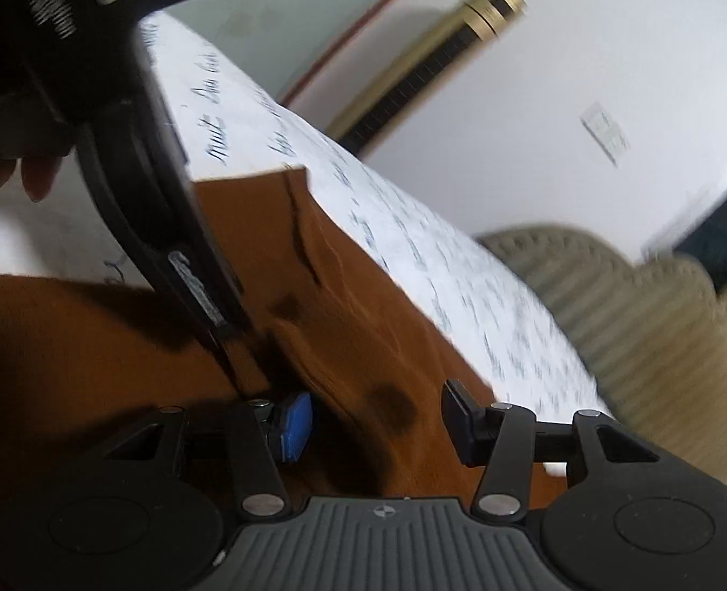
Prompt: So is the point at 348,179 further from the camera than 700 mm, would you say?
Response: No.

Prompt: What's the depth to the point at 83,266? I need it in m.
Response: 0.124 m.

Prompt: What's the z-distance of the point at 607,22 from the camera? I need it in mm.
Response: That's 835 mm.

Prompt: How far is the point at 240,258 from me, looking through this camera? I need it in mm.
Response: Maybe 191 mm.

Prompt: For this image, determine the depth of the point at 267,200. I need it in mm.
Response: The point at 267,200 sits about 214 mm away.

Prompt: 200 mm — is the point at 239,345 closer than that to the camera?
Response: Yes.

